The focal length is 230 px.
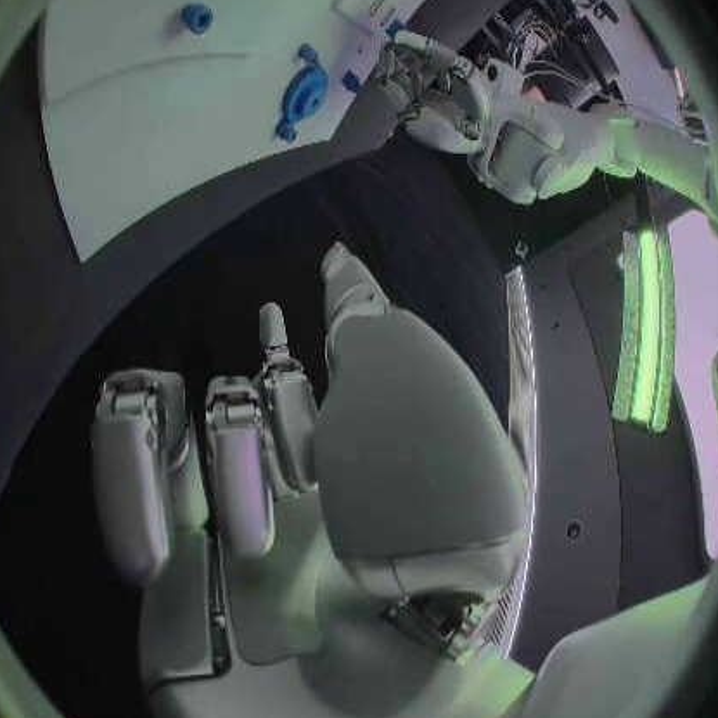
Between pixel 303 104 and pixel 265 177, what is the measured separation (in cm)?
12.8

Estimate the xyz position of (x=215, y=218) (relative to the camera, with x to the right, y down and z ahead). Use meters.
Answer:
(-0.190, -0.152, 0.254)

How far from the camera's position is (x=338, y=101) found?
26.0 centimetres

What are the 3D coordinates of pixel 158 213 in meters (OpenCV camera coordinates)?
(-0.191, -0.113, 0.155)

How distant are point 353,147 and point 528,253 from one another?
277.4 centimetres

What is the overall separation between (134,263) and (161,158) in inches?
4.17

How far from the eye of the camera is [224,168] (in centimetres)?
18.8

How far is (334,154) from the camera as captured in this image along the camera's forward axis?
437 mm

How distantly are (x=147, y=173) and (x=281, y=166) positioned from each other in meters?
0.236

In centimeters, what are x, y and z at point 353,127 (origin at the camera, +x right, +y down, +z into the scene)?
(-0.2, -38.6, 39.5)

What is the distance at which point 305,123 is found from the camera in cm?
24.7

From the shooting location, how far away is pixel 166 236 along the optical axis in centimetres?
18.8

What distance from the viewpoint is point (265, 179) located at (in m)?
0.291

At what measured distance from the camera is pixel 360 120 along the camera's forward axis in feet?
1.276

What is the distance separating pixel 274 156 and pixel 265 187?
0.181 ft

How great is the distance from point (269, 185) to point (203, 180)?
0.164 metres

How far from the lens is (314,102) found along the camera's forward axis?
19.8 cm

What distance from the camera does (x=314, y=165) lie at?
0.398 m
